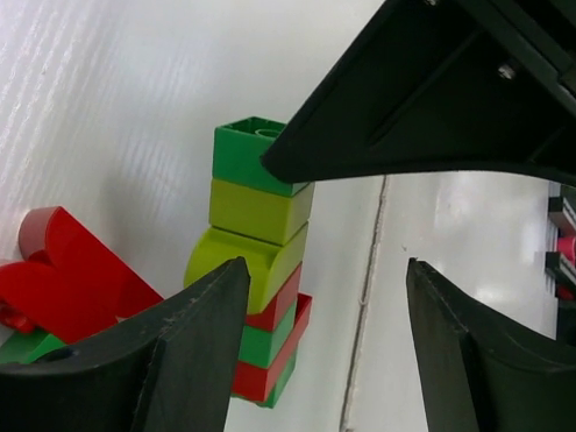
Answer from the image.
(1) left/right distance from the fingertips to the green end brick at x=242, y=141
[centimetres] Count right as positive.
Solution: -3.0
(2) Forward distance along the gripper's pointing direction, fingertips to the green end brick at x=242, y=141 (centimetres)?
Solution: 4.2
